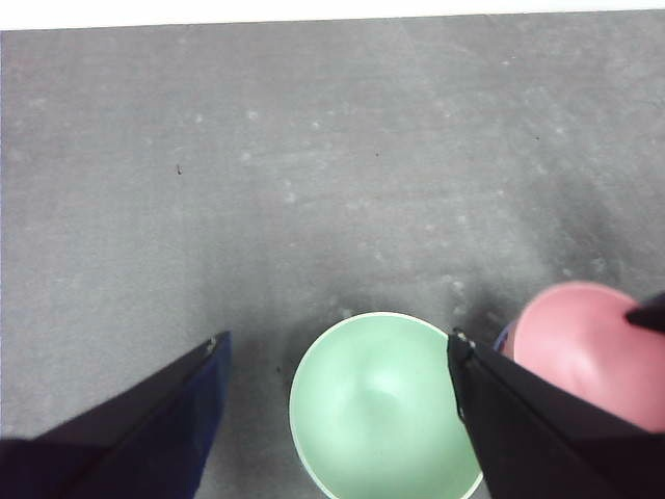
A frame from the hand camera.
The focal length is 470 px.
Guess how far the spot at (416,395) is from the lens. Answer in a sentence. The spot at (416,395) has a depth from the camera of 40.5 centimetres.
As seen in the photo, which lies farther from the camera: the spot at (339,418) or the spot at (102,470)? Answer in a sentence. Between the spot at (339,418) and the spot at (102,470), the one lying at greater depth is the spot at (339,418).
does the camera sit more than 20 centimetres from the green bowl @ (378,406)
Answer yes or no. yes
Next, the distance between the spot at (367,194) and the spot at (339,418). Answer in a sentence. Measured point to point, the spot at (367,194) and the spot at (339,418) are 26.5 centimetres apart.
